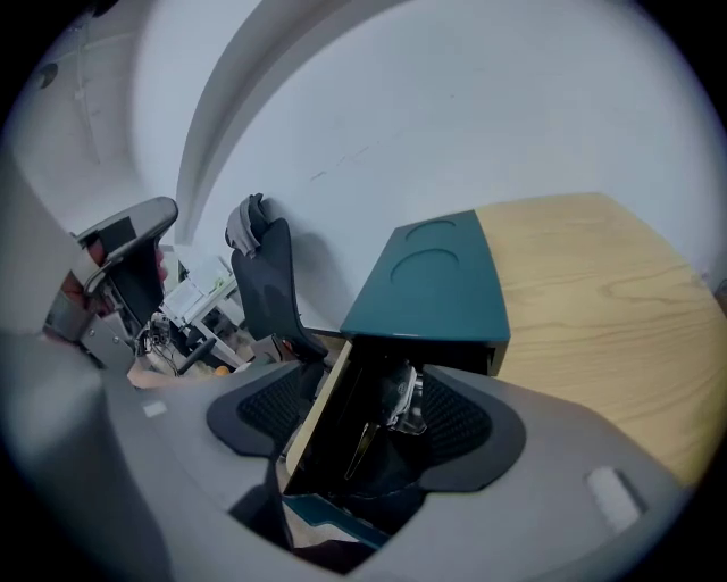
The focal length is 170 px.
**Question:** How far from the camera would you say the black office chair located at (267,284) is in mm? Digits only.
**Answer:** 687

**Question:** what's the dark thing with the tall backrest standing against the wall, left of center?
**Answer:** It's an office chair with some grey fabric hung over the top.

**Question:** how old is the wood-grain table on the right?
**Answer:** Can't tell its age from a photo.

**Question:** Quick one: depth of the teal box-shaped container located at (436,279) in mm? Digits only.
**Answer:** 181

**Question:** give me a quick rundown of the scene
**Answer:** Fisheye view from a gripper, with its two dark ribbed pads in the foreground. Between and beyond them is a teal unit with an open drawer holding a few items, next to a light wood-grain surface. Office chairs and a cluttered white desk are at the left, with a plain pale wall behind.

